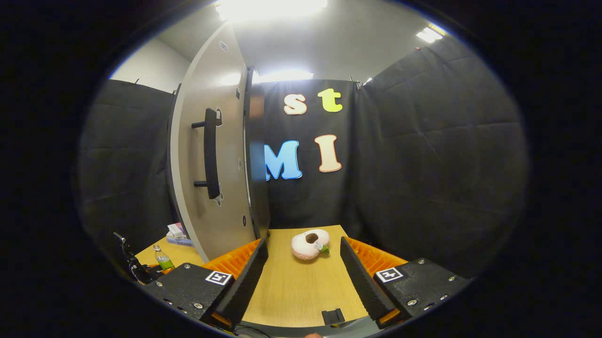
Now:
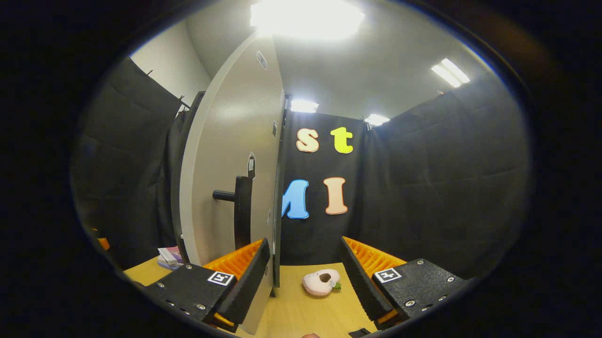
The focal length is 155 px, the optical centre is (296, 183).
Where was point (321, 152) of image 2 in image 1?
[310, 113]
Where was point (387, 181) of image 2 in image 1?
[378, 135]
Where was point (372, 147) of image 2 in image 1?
[362, 103]
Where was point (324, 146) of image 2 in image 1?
[312, 108]
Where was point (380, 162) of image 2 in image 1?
[370, 117]
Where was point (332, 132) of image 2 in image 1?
[319, 94]
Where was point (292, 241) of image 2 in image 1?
[287, 204]
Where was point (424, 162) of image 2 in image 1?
[413, 112]
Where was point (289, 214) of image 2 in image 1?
[284, 175]
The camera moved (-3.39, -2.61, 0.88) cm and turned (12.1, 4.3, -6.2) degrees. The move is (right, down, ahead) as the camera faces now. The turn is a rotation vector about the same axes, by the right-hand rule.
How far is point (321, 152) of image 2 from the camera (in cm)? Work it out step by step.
Match in image 1: (310, 113)
Lens distortion: too large to triangulate
Depth by eye ≈ 31.9 cm
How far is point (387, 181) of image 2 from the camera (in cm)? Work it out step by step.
Match in image 1: (378, 135)
Lens distortion: too large to triangulate
Depth by eye ≈ 26.1 cm
